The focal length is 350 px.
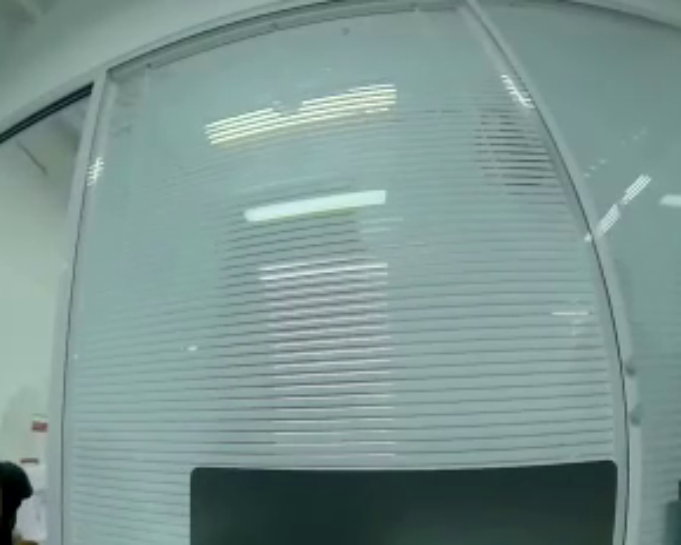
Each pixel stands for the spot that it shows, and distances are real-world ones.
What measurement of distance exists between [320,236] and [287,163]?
218 millimetres

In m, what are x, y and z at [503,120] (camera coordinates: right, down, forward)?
(0.398, -0.368, 0.902)

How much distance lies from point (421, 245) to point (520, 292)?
0.209 meters

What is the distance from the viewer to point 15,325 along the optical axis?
1.471m

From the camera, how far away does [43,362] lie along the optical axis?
5.220ft

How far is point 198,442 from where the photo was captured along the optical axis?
0.606 m

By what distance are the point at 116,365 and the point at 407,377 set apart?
0.630 meters

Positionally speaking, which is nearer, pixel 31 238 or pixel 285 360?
pixel 285 360

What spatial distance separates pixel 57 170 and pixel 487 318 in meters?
2.584

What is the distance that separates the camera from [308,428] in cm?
61.9

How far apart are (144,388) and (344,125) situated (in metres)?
0.781

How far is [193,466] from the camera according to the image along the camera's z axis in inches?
23.03

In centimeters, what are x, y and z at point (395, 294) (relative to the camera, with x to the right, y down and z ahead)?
(10.6, 4.1, 72.4)

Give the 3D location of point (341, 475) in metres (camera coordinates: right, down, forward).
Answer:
(0.019, 0.335, 0.549)

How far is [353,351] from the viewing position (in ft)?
2.228

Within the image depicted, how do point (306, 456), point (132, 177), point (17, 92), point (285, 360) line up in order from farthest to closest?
point (17, 92) > point (132, 177) > point (285, 360) > point (306, 456)

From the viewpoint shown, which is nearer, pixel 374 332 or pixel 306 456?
pixel 306 456

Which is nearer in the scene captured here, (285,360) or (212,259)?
(285,360)

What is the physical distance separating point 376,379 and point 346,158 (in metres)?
0.503

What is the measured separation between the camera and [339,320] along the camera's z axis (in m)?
0.705

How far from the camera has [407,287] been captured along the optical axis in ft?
2.393

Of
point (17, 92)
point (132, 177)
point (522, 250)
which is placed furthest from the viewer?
point (17, 92)

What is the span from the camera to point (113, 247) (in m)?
0.808
